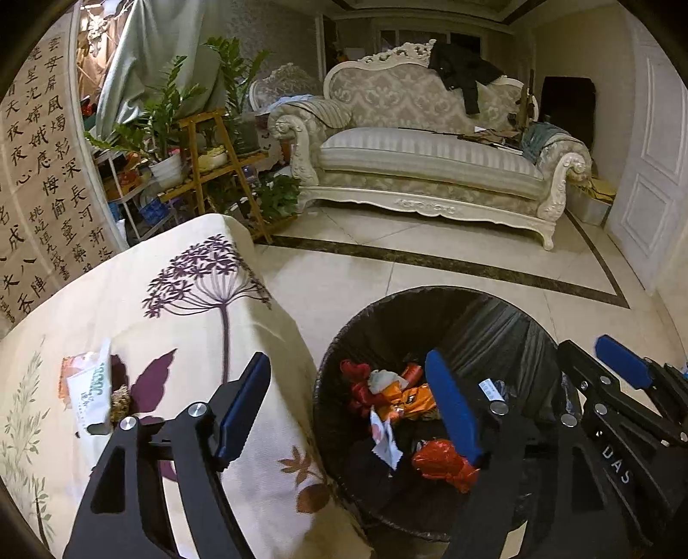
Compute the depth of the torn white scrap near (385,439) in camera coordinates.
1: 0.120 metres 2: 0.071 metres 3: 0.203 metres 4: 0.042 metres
3
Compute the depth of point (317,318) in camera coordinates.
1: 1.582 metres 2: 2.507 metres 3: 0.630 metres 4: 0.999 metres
4
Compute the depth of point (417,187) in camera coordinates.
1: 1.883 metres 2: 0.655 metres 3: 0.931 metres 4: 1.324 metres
4
